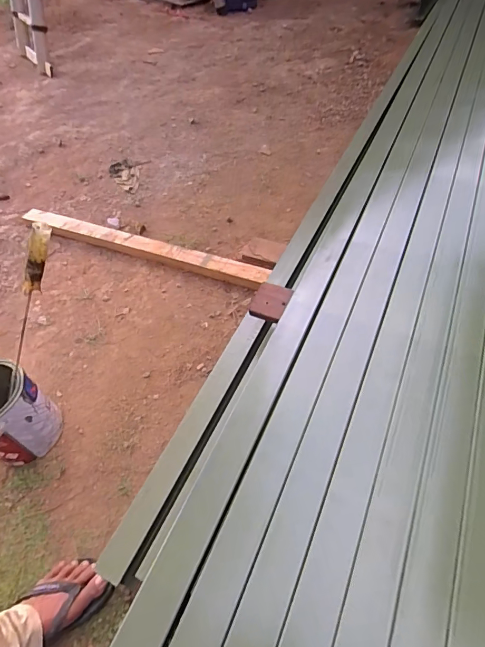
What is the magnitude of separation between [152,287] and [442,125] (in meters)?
1.101

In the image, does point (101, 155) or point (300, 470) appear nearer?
point (300, 470)

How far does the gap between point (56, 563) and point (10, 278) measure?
2.962ft

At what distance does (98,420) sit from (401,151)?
3.847ft

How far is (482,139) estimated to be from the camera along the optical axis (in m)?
1.248

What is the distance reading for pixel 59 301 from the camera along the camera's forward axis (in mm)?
1195

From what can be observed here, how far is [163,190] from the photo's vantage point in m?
1.517

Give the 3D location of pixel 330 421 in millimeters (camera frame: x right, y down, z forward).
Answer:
(146, 163, 647)

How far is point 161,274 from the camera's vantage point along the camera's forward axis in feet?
4.050

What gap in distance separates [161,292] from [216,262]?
19.4cm

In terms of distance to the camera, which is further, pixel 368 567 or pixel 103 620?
pixel 103 620

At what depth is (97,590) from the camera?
70.7 cm

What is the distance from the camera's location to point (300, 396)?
681 mm

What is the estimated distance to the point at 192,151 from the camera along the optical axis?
1.668 metres

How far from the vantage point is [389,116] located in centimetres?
140.4

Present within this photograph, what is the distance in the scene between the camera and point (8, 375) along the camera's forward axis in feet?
2.848

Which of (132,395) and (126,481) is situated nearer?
(126,481)

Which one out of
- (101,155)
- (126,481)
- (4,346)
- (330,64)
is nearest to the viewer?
(126,481)

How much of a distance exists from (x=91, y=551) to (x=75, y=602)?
0.093m

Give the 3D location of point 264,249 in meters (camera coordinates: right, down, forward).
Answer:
(0.073, -0.242, 1.272)

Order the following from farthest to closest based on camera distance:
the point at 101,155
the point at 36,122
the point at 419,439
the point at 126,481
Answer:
1. the point at 36,122
2. the point at 101,155
3. the point at 126,481
4. the point at 419,439

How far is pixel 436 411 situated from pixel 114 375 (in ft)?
2.519

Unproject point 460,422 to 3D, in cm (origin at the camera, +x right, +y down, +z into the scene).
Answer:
(34.6, 15.7, 61.8)
